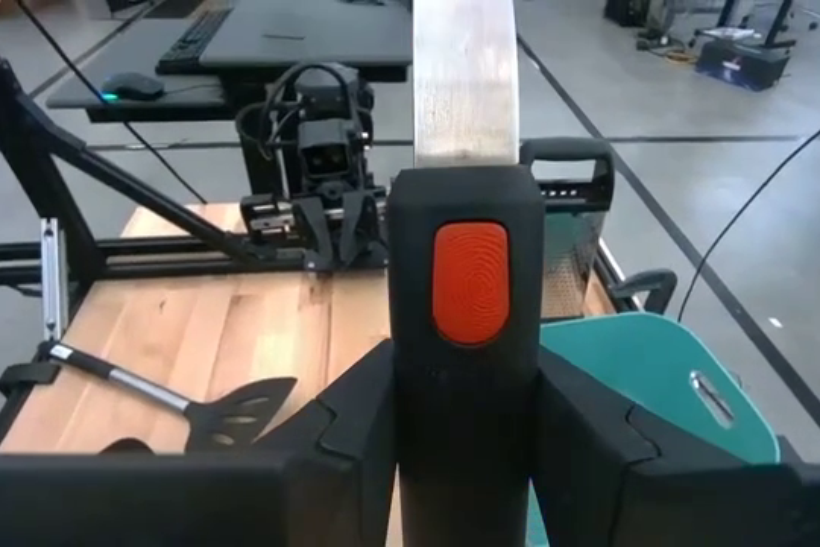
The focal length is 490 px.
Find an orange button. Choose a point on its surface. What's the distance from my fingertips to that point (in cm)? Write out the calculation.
Where the fingertips would meet: pixel (468, 361), depth ≈ 10.9 cm
Orange button: pixel (471, 265), depth ≈ 8.0 cm
Forward = object depth − fingertip depth = 8.0 − 10.9 = -2.9 cm
Right of the fingertips ≈ -0.2 cm
Down from the fingertips ≈ -2.1 cm
Distance = √(forward² + right² + down²) = √((-2.9)² + (-0.2)² + (-2.1)²) = 3.6 cm
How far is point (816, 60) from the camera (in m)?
4.173
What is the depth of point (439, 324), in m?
0.083
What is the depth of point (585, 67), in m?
3.930
